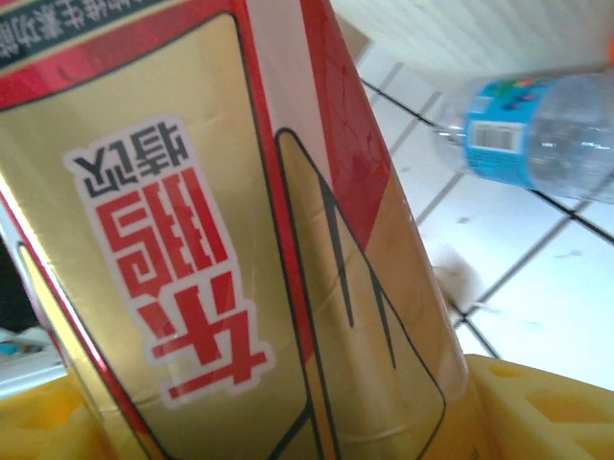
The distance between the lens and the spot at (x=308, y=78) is 5.1 cm.
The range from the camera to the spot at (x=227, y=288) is 4.9 cm.
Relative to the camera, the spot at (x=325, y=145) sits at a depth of 5.1 cm.
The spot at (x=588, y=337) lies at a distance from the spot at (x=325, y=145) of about 23.9 cm.
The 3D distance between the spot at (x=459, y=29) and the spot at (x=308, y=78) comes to 23.0 cm.
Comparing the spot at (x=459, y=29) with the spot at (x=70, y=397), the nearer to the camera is the spot at (x=70, y=397).
